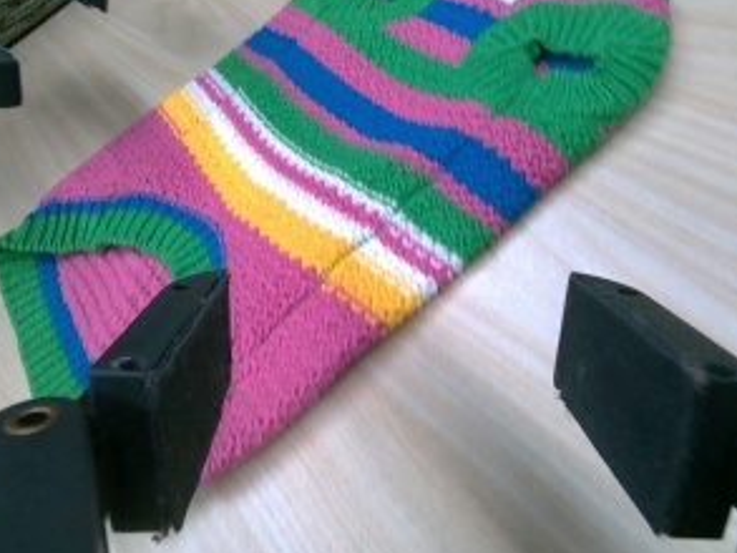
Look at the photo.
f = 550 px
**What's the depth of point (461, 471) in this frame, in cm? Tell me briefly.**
The z-distance from the camera to point (461, 471) is 14.3 cm.

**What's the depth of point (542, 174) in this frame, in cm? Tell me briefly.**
The z-distance from the camera to point (542, 174) is 17.1 cm.

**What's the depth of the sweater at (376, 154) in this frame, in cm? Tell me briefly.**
The z-distance from the camera to the sweater at (376, 154) is 19.0 cm.

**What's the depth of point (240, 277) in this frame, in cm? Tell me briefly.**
The z-distance from the camera to point (240, 277) is 18.2 cm.

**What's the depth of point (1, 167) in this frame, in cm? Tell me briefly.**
The z-distance from the camera to point (1, 167) is 27.8 cm.

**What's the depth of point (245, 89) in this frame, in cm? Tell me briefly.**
The z-distance from the camera to point (245, 89) is 23.3 cm.

